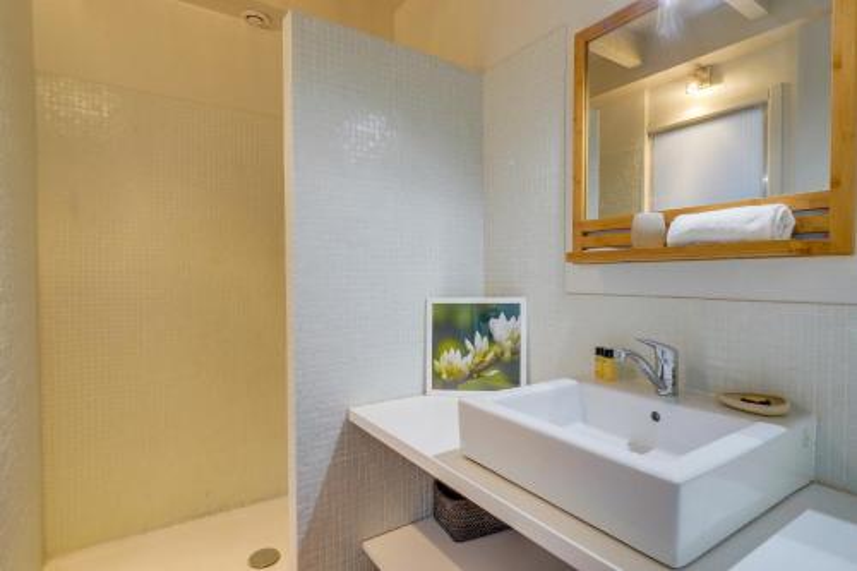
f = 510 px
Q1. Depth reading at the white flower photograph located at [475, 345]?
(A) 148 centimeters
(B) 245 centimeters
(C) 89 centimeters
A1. A

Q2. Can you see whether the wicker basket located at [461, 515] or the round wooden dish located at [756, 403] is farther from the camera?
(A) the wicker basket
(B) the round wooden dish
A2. A

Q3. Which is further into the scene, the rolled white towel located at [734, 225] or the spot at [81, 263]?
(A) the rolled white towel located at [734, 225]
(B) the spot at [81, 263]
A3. B

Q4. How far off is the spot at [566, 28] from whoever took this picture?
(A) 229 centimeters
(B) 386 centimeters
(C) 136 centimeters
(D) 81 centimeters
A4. C

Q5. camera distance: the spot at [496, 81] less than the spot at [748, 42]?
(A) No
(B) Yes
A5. A

